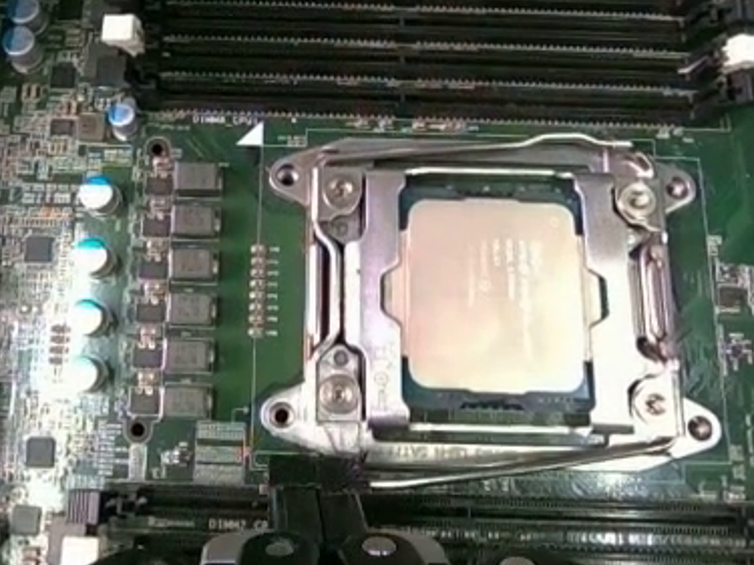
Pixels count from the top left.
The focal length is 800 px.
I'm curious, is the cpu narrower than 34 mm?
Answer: no
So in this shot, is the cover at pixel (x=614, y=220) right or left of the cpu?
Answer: right
